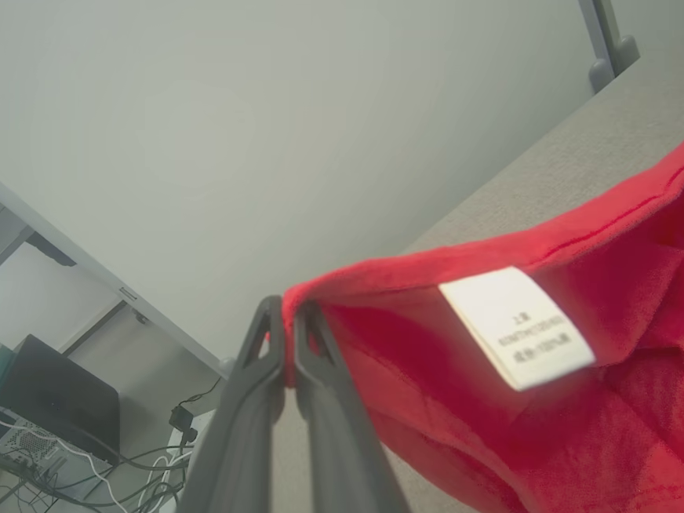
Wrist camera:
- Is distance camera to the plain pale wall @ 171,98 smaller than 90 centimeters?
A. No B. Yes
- B
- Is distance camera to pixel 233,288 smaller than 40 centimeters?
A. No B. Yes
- A
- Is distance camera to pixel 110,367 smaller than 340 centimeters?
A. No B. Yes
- B
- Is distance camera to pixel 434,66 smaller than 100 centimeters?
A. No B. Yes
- B
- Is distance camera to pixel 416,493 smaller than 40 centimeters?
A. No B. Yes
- B
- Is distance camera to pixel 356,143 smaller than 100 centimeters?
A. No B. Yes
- B
